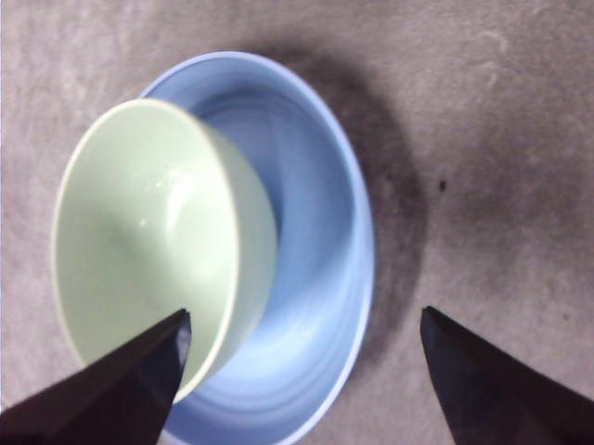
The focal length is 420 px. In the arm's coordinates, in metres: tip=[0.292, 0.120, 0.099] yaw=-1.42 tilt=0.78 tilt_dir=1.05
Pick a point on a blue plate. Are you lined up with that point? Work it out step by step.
Blue plate: at (349, 277)
Where the gripper would land if lowered vertically: (406, 302)
Error right in the image: about -0.022 m
Error up in the image: about 0.010 m
Image right, in the arm's axes = (cos(yaw), sin(yaw)) = (cos(-1.42), sin(-1.42)) = (0.150, -0.989)
Image up, in the arm's axes = (-sin(yaw), cos(yaw)) = (0.989, 0.150)
Move = error right * image right + error up * image up = -0.022 * (0.150, -0.989) + 0.010 * (0.989, 0.150) = (0.007, 0.023) m
Target = tip + move = (0.292, 0.120) + (0.007, 0.023) = (0.299, 0.143) m
Distance to move = sqrt(0.007^2 + 0.023^2) = 0.024 m
Lined up (within 0.02 m)? 0.024 >= 0.02, so no
